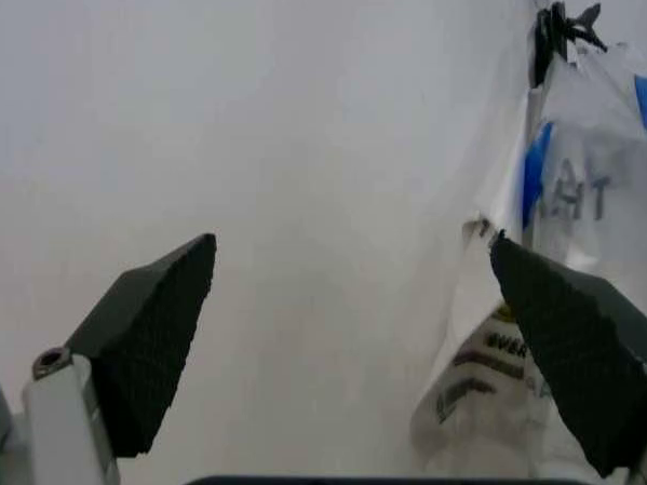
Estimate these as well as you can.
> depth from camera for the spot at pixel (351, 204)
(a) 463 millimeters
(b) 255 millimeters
(a) 463 millimeters
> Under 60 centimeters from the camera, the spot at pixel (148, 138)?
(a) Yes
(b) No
(a) Yes
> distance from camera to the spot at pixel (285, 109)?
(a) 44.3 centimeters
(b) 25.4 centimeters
(a) 44.3 centimeters
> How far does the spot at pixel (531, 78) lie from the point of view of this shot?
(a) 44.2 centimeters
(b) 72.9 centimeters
(a) 44.2 centimeters
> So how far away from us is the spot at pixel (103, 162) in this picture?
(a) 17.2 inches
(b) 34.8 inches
(a) 17.2 inches
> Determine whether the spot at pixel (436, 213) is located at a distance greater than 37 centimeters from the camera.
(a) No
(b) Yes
(b) Yes
